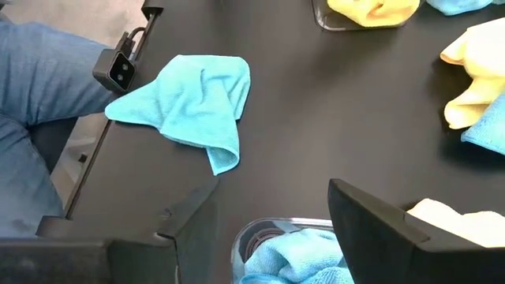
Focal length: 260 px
To drag the yellow cloth near (374, 13) toward the centre of the photo, which way should it be pulled, left or right? -> left
If the frame stays fixed, which way must the picture move to put the yellow cloth near (374, 13) in the centre, right or left? -> left
